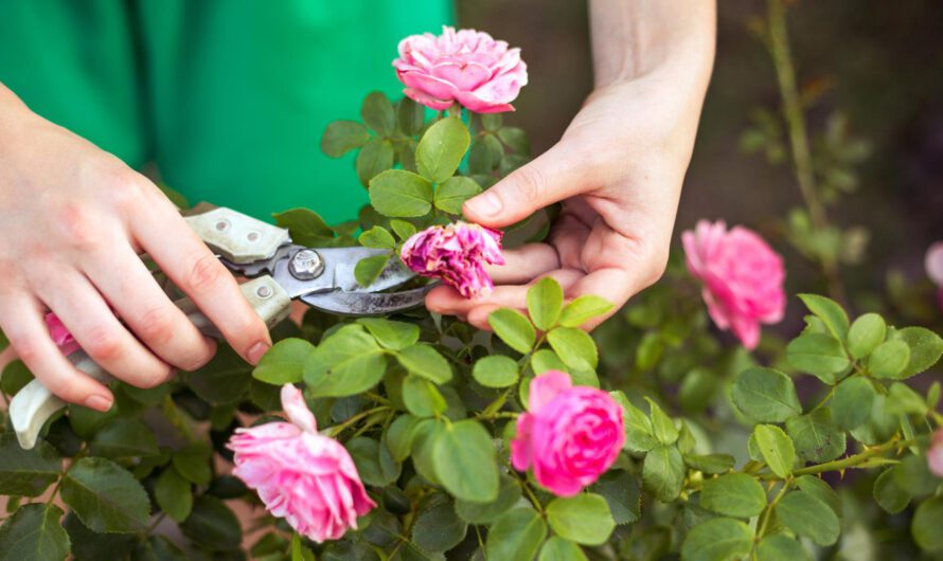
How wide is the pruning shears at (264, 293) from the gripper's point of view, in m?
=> 0.062
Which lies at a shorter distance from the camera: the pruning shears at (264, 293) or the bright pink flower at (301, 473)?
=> bright pink flower
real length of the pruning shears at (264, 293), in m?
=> 0.193
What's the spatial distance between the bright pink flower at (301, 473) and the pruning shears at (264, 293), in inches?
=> 4.8
